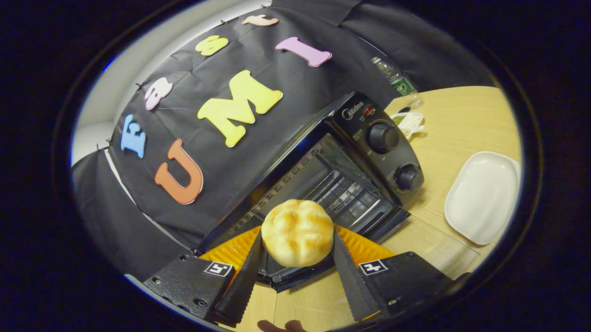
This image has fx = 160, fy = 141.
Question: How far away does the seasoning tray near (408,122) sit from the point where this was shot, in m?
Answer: 0.319 m

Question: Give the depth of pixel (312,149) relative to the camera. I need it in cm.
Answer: 14.2 cm

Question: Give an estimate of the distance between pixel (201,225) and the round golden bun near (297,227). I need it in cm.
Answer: 79.0 cm

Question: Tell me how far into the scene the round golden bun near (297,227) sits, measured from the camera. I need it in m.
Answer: 0.117 m

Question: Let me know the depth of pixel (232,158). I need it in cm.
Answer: 62.0 cm

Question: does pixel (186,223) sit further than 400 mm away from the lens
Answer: yep

